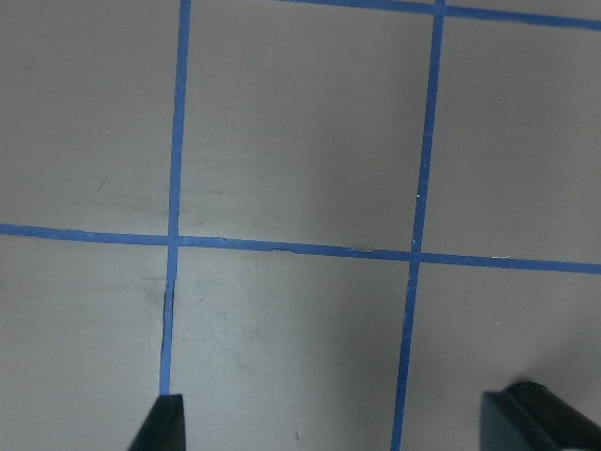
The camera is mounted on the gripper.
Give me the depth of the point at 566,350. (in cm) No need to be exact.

Roughly 50 cm

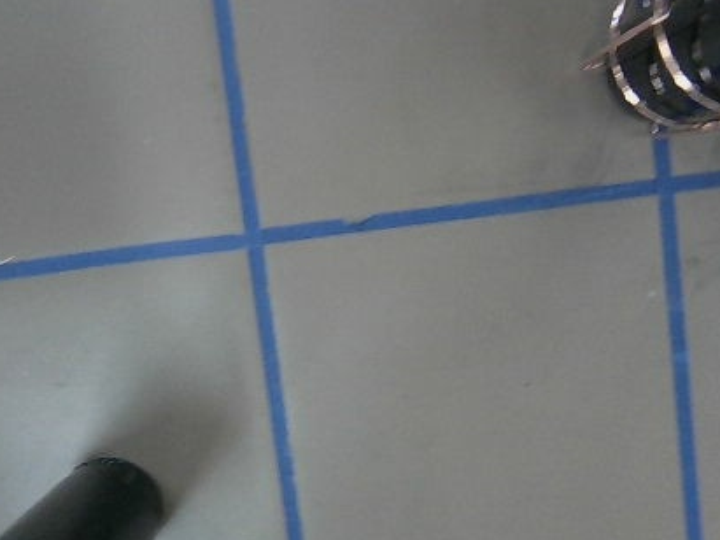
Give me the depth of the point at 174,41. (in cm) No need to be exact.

Roughly 47 cm

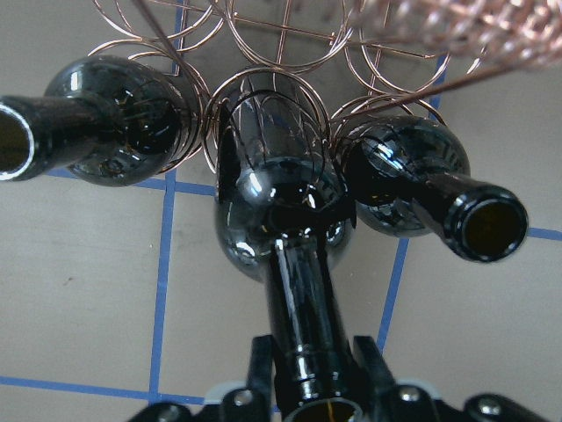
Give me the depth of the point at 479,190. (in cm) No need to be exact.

Roughly 14 cm

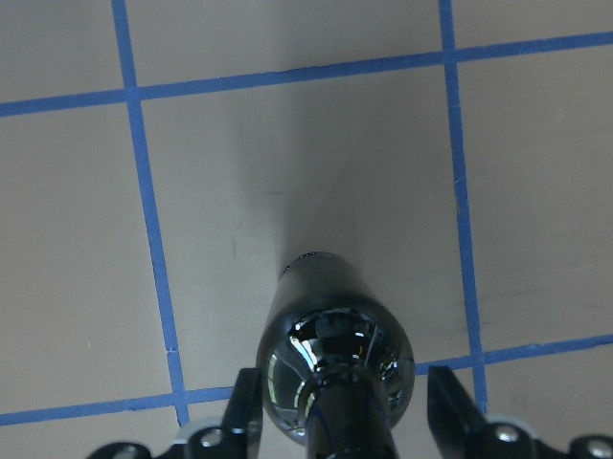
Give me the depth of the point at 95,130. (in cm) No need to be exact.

Roughly 33 cm

